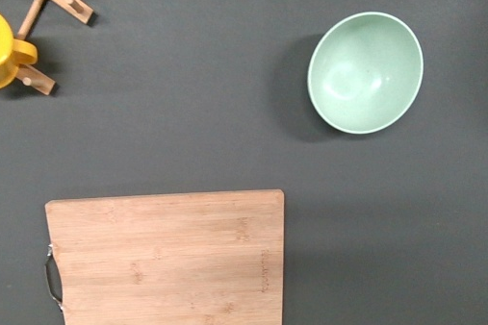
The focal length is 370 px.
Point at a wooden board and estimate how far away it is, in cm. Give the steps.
Position in the image: (181, 269)
Edges: (60, 275), (282, 265)
Size in the image = sqrt((282 - 60)^2 + (275 - 265)^2) = 222 px
True size: about 32.5 cm
Depth = focal length * true size / size in the image = 370 * 32.5 / 222 = 54.2 cm
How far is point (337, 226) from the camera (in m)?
0.539
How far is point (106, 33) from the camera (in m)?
0.468
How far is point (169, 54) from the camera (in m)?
0.475
